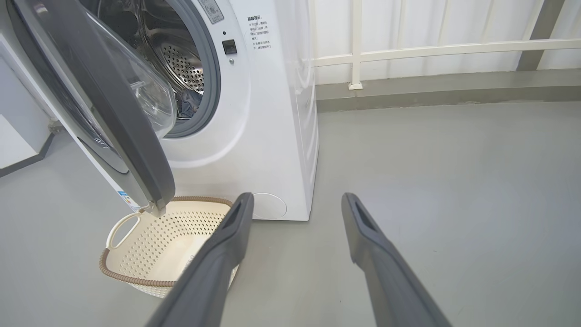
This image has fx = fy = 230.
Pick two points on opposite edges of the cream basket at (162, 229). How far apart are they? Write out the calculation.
Physical size: about 21.5 cm
Edge pixels: (124, 281), (188, 196)
Apparent size = sqrt((188 - 124)^2 + (281 - 196)^2) = 106 px
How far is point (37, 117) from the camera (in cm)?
121.8
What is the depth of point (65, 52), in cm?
15.5
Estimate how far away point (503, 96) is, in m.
0.898
